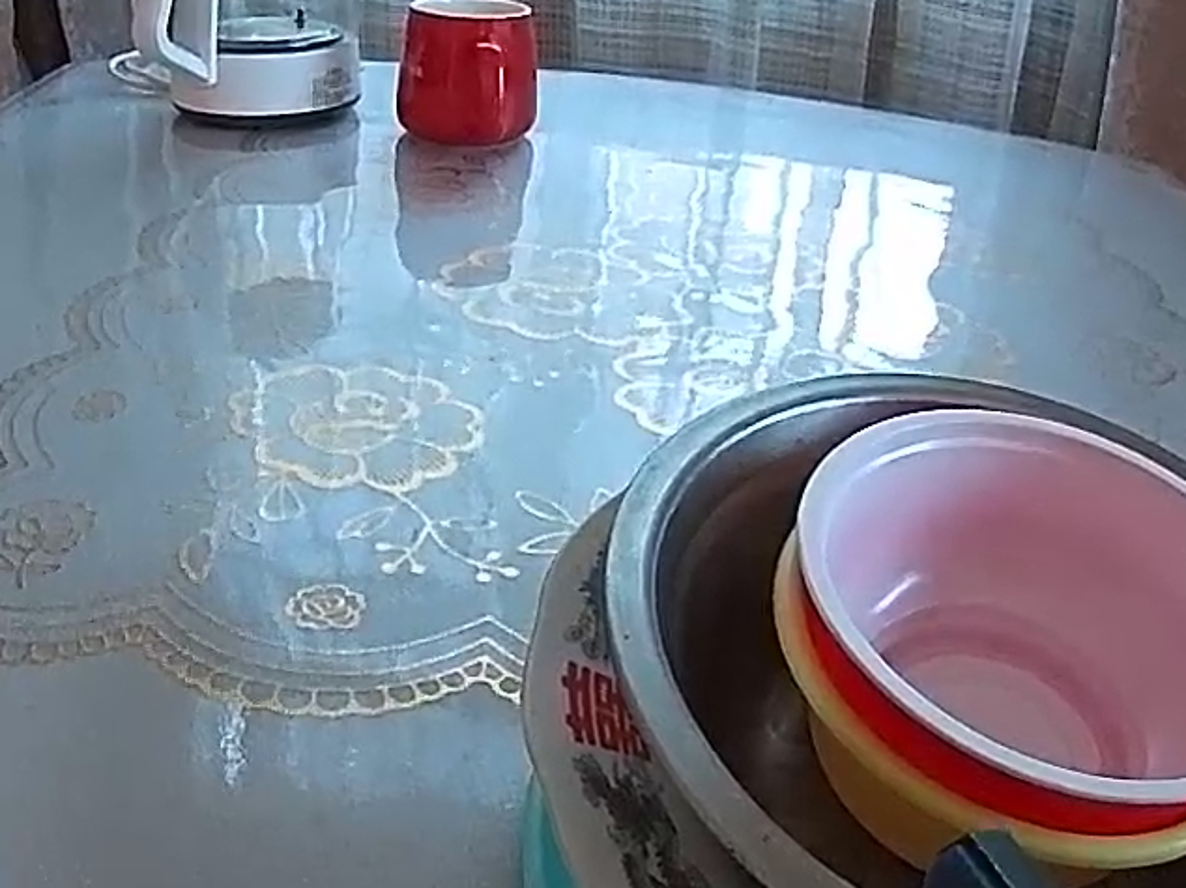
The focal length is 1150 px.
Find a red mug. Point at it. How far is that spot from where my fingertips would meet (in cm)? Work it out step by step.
Where the fingertips would meet: pixel (448, 800), depth ≈ 13.1 cm
Red mug: pixel (464, 68), depth ≈ 67.2 cm
Ahead = object depth − fingertip depth = 67.2 − 13.1 = 54.1 cm
Right of the fingertips ≈ 0.9 cm
Down from the fingertips ≈ -30.1 cm
Straight-line distance = √(ahead² + right² + down²) = √(54.1² + 0.9² + (-30.1)²) = 61.9 cm
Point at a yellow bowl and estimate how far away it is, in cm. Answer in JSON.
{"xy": [855, 744], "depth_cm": 18.9}
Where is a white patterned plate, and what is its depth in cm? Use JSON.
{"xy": [610, 744], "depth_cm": 20.0}
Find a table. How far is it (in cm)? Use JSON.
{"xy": [90, 690], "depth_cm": 28.5}
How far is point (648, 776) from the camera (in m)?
0.19
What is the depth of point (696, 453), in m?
0.24
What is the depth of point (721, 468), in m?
0.24
